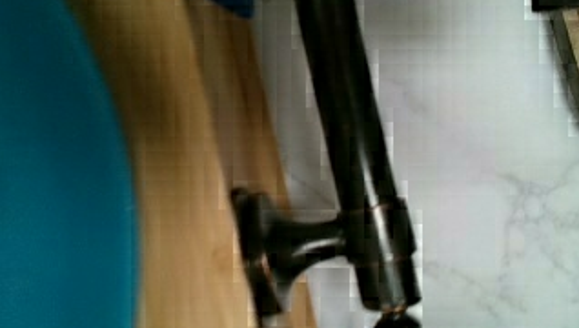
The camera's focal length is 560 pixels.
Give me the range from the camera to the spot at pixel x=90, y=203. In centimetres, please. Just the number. 15.0
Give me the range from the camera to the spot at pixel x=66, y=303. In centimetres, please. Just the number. 15.5
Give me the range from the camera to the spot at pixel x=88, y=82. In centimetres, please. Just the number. 14.3
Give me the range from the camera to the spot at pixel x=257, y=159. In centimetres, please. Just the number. 26.2
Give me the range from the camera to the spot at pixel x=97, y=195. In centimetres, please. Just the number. 14.8
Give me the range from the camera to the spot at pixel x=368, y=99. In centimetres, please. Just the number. 20.0
